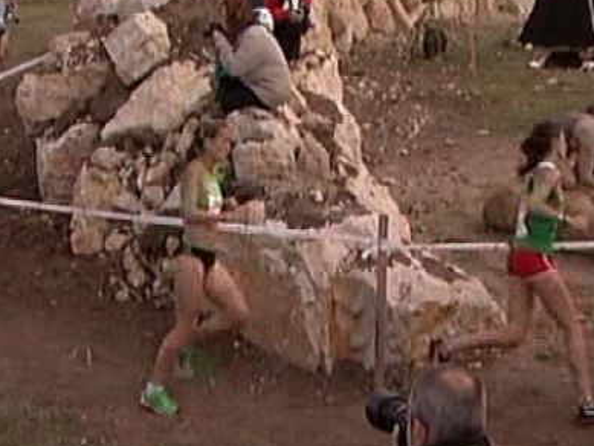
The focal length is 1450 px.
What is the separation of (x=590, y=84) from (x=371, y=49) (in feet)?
11.0

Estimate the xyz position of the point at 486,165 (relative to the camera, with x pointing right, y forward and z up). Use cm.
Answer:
(184, 1400, 56)

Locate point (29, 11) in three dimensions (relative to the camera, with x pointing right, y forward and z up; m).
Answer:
(-5.28, 29.06, 4.20)

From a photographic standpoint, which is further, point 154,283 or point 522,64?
point 522,64

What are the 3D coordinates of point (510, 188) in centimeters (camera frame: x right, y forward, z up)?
(173, 1161, 28)

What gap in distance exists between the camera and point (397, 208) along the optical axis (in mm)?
10610

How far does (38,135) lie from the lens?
1115 cm

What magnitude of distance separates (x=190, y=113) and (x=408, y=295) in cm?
270

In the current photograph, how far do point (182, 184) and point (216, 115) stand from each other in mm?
1879

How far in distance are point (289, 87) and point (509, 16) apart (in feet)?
61.9

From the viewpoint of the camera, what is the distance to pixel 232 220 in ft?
26.7

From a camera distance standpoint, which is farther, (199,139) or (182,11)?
(182,11)

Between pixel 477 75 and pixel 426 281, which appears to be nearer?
pixel 426 281

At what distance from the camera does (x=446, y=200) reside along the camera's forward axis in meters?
12.3

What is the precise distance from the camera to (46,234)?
1039 cm

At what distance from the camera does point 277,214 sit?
28.2ft

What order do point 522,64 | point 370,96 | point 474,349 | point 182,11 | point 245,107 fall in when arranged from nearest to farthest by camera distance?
point 474,349, point 245,107, point 182,11, point 370,96, point 522,64

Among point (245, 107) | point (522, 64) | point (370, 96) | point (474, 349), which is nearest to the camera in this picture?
point (474, 349)

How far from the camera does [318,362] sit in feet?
26.5

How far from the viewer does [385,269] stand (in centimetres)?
736

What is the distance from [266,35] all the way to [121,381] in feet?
8.30

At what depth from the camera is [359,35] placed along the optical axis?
70.5 feet

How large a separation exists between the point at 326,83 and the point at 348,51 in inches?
291
